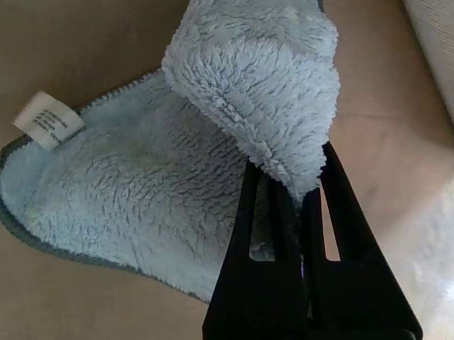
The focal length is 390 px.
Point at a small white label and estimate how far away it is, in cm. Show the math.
Location: (49, 120)
Edges: (34, 141), (64, 103)
Apparent span = √((64 − 34)² + (141 − 103)²) = 48 px
True span ≈ 2.2 cm
Depth = focal length × true span ÷ apparent span = 390 × 2.2 ÷ 48 = 17.9 cm
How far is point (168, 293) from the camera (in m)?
0.286
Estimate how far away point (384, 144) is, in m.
0.355
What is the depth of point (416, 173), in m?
0.403
